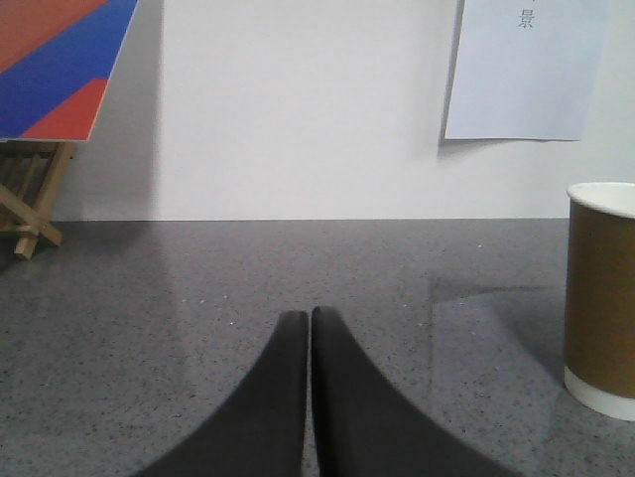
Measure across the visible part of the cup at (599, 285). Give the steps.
Actual size ≈ 14.7 cm
Opposite edges: (599, 182), (599, 412)
Apparent size = 412 − 182 = 230 px
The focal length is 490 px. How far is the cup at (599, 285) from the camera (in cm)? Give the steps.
Distance from the camera = focal length × actual size ÷ apparent size = 490 × 14.7 ÷ 230 = 31.3 cm
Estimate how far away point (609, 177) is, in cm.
69.0
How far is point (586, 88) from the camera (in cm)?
65.2
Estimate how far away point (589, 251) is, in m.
0.30
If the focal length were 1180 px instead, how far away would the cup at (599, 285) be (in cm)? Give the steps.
Distance from the camera = focal length × actual size ÷ apparent size = 1180 × 14.7 ÷ 230 = 75.4 cm
